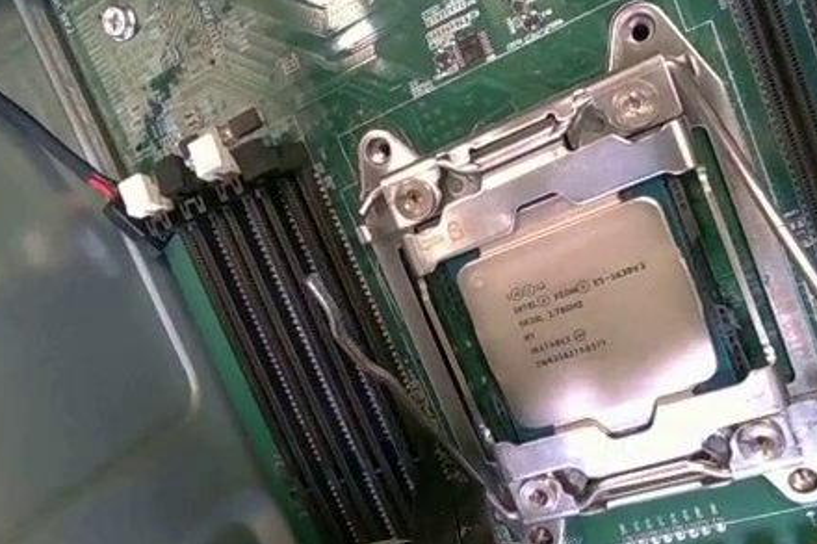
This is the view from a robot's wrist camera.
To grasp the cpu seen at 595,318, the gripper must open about 0.04 m.
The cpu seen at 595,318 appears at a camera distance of 0.15 m.
